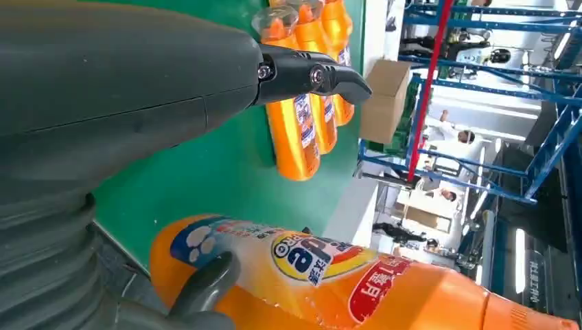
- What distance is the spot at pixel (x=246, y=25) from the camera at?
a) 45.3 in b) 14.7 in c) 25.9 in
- b
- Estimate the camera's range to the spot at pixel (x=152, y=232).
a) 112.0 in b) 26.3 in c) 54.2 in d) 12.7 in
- d
